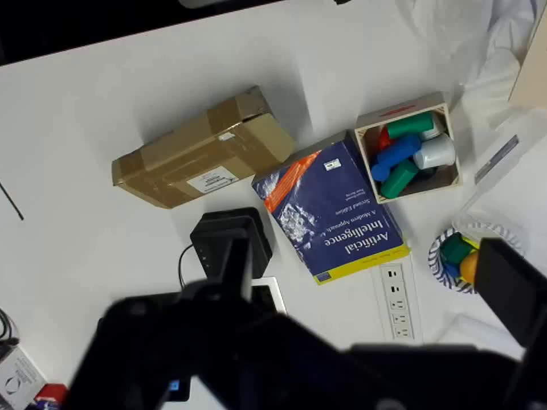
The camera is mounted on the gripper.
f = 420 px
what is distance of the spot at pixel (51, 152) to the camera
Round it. 0.76 m
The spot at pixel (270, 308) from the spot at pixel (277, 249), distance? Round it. 0.12 m
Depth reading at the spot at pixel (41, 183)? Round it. 0.80 m
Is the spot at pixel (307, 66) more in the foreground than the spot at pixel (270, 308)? yes
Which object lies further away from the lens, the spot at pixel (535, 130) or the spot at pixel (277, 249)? the spot at pixel (277, 249)
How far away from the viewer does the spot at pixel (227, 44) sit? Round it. 0.66 m
